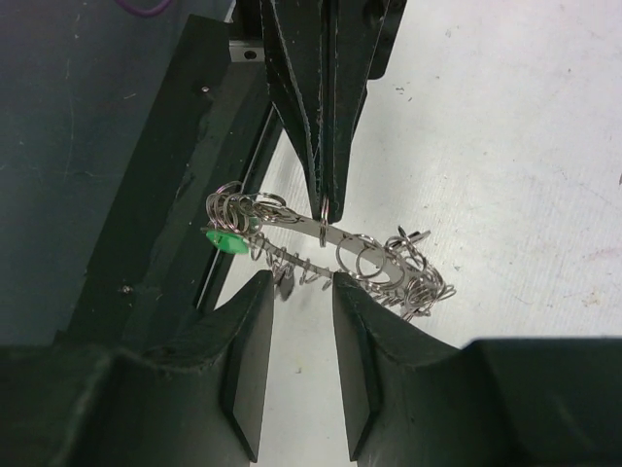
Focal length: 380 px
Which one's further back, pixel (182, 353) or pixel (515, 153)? pixel (515, 153)
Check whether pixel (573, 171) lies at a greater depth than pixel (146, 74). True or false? false
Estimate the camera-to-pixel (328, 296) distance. 39.5 centimetres
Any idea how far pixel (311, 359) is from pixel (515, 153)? 29.8 centimetres
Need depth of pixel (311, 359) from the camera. 38.8 centimetres
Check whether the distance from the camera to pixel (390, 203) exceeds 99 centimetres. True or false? false
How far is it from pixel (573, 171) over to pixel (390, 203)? 18.7 centimetres
